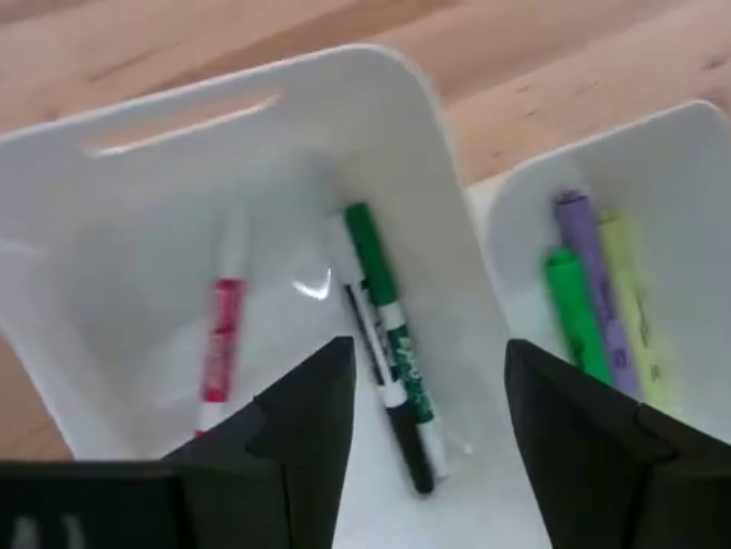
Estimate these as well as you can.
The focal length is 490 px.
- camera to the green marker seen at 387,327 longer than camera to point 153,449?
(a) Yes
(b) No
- a
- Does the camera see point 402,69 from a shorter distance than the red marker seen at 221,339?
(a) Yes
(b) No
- a
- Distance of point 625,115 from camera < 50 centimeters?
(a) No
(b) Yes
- b
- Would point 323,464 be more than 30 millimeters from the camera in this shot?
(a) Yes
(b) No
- a
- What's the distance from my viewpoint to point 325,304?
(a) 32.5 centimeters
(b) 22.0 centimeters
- b
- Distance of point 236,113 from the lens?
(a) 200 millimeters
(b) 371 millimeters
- a
